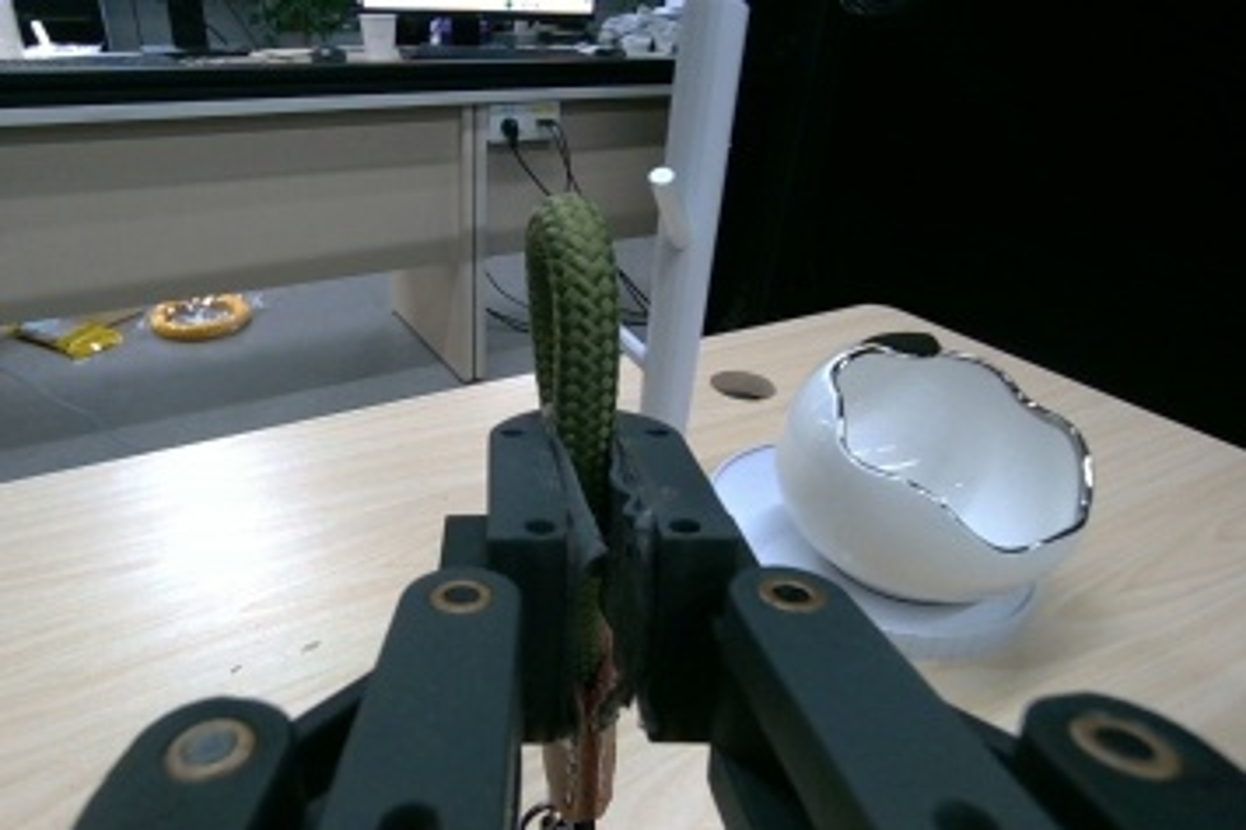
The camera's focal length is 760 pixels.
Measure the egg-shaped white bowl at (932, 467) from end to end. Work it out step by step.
True span ≈ 13.7 cm
Opposite edges: (777, 461), (1090, 490)
Span in pixels = √((1090 − 777)² + (490 − 461)²) = 314 px
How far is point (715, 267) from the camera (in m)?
1.597
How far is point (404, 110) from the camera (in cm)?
158.0
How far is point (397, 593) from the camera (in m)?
0.378
